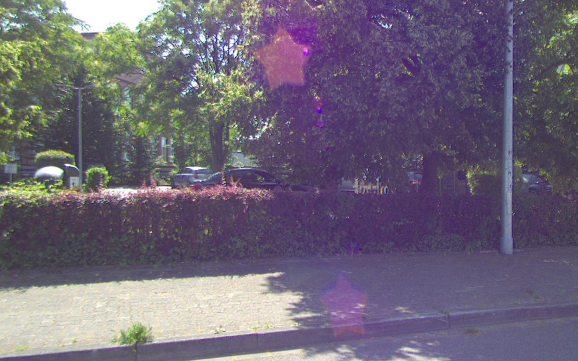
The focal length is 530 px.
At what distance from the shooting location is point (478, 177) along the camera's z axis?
55.5 feet

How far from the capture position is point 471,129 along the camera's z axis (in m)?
10.1

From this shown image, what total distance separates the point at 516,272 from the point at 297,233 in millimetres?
3244

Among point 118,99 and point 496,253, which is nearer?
point 496,253

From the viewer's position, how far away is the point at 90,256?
727 cm

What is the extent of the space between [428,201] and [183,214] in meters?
3.97

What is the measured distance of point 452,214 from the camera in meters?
9.03

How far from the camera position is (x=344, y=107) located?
823 cm

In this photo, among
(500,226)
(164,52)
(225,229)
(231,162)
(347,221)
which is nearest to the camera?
(225,229)

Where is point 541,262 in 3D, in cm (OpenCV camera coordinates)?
(397, 124, 797)

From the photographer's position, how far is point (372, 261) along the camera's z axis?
805 centimetres

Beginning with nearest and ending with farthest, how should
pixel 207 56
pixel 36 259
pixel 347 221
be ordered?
1. pixel 36 259
2. pixel 347 221
3. pixel 207 56

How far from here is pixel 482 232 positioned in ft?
30.0

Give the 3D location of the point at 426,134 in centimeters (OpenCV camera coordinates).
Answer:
(256, -82, 958)

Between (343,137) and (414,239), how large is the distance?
2046mm

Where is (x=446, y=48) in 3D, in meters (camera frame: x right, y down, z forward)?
(2.59, -2.08, 8.41)

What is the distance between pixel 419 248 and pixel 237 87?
508 cm

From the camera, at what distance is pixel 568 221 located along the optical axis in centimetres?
981

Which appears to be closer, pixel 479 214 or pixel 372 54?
pixel 372 54

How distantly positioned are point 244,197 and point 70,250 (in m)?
2.39

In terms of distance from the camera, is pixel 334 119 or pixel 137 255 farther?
pixel 334 119

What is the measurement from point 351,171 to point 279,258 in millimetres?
2642

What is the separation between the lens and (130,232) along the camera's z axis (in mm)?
7485
